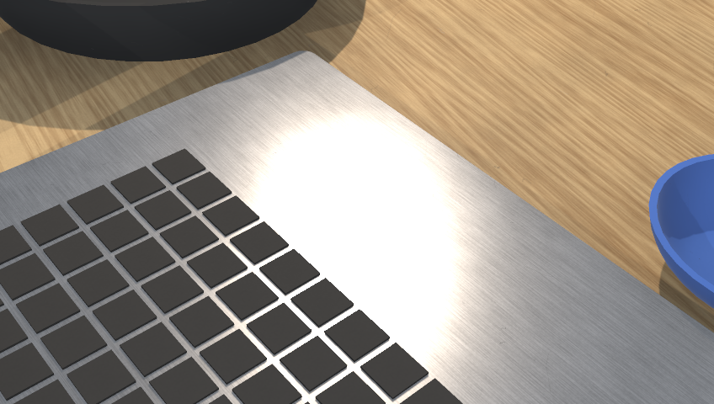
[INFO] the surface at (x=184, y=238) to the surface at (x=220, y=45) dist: 14.6cm.
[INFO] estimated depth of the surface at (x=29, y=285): 30.4cm.
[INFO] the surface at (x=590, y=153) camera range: 39.4cm.
